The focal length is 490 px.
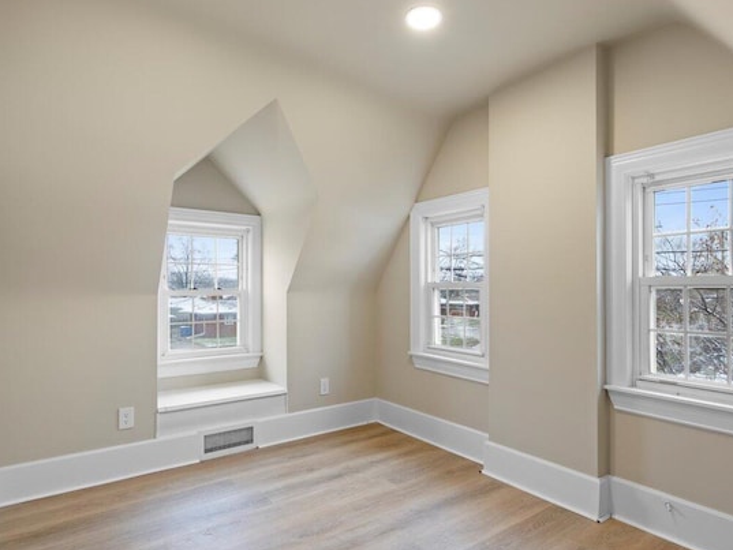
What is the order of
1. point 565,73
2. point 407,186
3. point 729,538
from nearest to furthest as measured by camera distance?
point 729,538 → point 565,73 → point 407,186

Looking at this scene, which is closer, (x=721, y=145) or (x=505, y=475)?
(x=721, y=145)

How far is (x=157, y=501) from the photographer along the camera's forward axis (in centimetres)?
272

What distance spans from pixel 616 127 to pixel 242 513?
285 centimetres

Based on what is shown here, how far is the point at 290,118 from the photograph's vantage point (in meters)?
2.88

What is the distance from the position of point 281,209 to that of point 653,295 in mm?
2540

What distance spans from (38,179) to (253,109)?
1159 millimetres

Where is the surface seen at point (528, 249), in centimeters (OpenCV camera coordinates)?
(96, -15, 288)

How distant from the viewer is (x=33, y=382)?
2.81 metres

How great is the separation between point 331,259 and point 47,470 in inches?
88.2

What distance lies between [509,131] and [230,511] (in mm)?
2713

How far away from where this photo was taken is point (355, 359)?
13.8 ft

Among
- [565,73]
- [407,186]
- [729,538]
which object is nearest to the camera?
[729,538]

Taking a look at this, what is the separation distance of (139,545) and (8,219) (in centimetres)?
178

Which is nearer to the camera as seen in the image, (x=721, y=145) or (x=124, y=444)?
(x=721, y=145)

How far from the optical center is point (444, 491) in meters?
2.86

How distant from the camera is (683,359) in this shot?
2.41 m

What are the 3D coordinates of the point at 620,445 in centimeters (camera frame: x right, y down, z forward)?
(134, 90, 255)

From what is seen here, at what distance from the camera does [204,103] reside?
8.56ft

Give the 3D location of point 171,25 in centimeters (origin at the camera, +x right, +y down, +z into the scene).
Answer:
(-92, -117, 230)

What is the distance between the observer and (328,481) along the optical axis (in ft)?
9.85

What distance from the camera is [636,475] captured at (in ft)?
8.15
